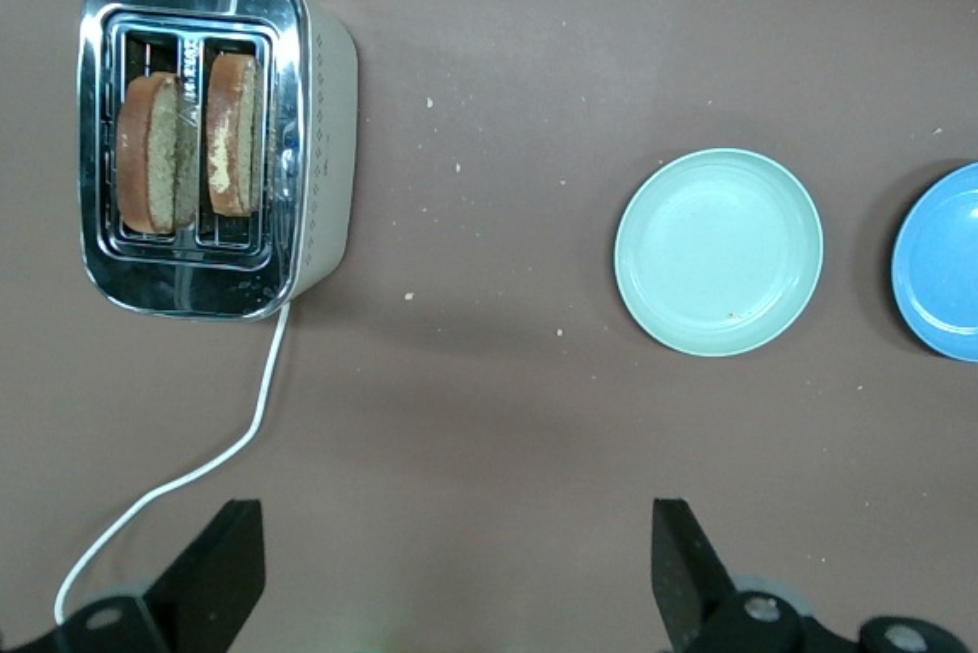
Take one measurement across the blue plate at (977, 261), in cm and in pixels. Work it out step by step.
Actual size ≈ 18.7 cm
Edges: (966, 166), (966, 360)
Apparent size = 360 - 166 = 194 px
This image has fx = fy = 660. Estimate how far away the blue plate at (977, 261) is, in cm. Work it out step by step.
Distance = focal length · actual size / apparent size = 660 · 18.7 / 194 = 63.6 cm
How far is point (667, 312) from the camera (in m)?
0.640
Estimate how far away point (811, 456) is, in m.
0.672
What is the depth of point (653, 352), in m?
0.654
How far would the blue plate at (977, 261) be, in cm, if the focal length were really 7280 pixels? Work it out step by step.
Distance = focal length · actual size / apparent size = 7280 · 18.7 / 194 = 701.7 cm
